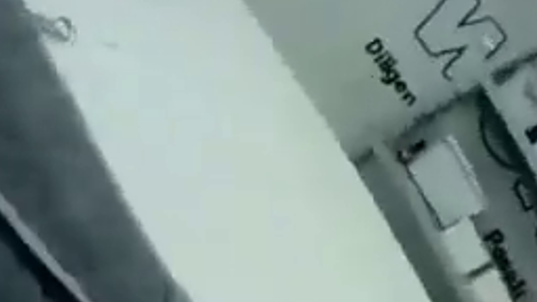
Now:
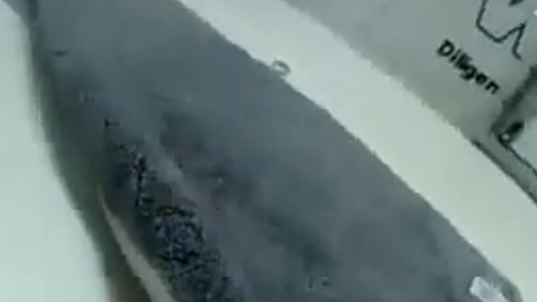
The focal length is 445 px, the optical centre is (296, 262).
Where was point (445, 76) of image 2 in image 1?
[362, 74]
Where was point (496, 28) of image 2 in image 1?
[434, 42]
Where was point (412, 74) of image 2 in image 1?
[319, 65]
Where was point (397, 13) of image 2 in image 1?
out of view
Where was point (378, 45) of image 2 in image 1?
[305, 23]
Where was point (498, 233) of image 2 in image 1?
out of view
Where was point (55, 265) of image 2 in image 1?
out of view
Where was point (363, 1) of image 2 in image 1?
out of view
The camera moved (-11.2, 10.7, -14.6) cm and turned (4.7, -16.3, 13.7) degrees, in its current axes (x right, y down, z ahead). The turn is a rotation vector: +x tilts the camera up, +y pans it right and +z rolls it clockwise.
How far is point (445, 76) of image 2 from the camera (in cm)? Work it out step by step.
In image 1: (362, 74)
Lens distortion: too large to triangulate
Depth by eye ≈ 245.5 cm
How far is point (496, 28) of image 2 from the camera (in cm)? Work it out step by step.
In image 1: (434, 42)
Lens distortion: too large to triangulate
Depth by eye ≈ 220.0 cm
